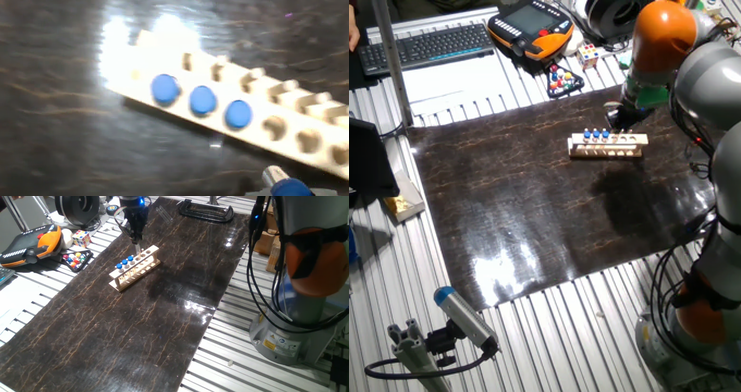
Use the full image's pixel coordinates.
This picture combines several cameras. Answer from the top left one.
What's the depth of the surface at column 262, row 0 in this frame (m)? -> Close to 0.418 m.
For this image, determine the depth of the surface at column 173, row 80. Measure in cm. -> That's 30.4 cm.
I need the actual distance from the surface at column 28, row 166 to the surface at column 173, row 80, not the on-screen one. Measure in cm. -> Best guess: 18.7 cm.
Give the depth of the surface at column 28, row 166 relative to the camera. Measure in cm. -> Looks like 41.1 cm.
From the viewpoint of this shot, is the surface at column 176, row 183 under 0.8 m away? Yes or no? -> yes
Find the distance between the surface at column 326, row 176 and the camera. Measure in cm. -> The depth is 41.0 cm.
